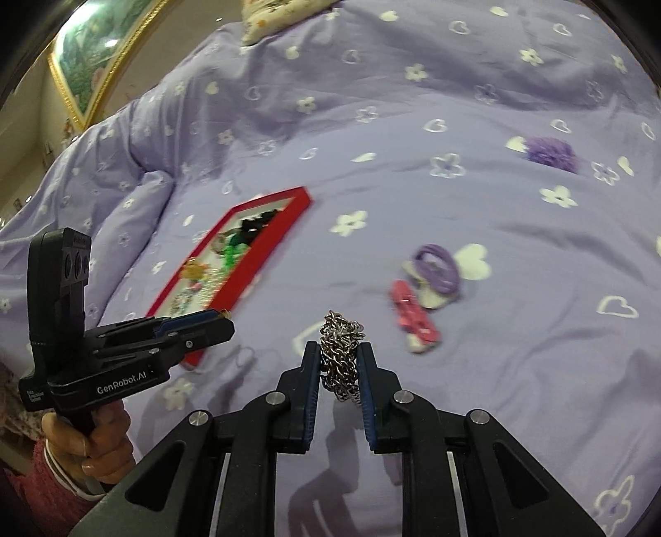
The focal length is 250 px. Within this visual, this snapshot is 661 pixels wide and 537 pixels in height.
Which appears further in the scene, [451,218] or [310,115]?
[310,115]

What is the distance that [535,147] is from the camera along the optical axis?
208 millimetres

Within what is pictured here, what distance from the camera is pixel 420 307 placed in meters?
0.178

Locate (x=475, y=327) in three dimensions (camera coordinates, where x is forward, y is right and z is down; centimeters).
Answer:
(15.3, 9.5, 3.0)

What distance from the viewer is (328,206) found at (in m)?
0.333

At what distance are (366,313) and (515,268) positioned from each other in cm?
12.9

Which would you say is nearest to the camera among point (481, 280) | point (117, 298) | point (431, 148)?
point (481, 280)

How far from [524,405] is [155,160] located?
1095 mm

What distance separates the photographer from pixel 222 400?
0.604 feet

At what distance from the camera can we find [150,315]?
0.349 meters

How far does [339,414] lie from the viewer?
0.489ft

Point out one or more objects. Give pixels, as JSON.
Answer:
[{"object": "bunched silver chain", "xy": [341, 355]}]

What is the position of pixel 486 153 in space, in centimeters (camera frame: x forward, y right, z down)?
(25.1, 19.1, -16.5)

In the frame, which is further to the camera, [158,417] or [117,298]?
[117,298]

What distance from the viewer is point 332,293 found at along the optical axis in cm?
22.9

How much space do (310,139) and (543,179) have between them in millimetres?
447

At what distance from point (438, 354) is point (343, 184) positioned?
0.907 ft

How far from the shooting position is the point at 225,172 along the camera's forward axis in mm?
573
